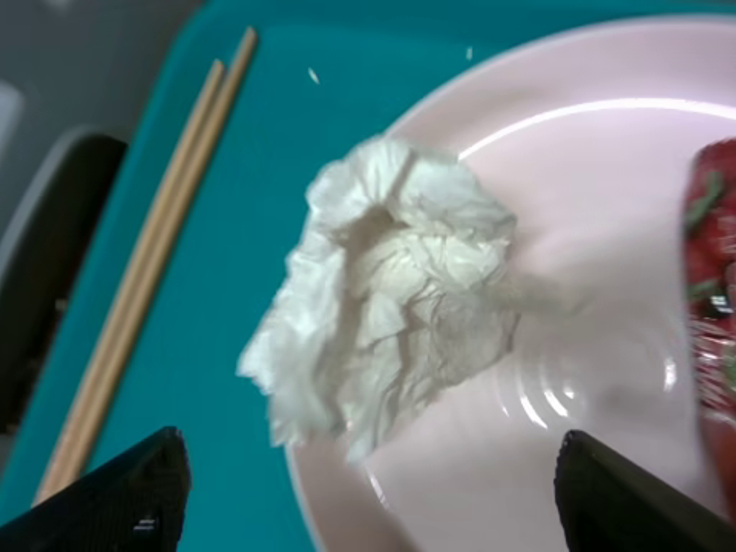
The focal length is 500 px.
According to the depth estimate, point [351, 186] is 124mm from the camera.
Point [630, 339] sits 133mm from the camera.
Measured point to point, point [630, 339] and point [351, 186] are 85mm apart.
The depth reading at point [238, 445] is 189mm.
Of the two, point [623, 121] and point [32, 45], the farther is point [32, 45].
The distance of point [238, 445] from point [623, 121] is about 169mm.
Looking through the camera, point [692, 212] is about 125mm away.
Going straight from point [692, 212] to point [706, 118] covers 24mm.
